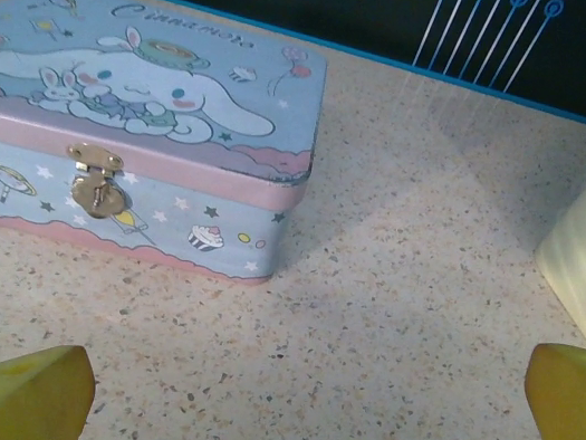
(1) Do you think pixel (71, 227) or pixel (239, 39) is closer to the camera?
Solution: pixel (71, 227)
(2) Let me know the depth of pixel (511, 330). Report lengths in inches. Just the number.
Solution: 9.6
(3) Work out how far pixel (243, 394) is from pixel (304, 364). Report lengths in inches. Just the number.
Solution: 1.2
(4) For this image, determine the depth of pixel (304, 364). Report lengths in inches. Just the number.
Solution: 8.0
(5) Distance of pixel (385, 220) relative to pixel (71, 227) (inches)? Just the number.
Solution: 7.1
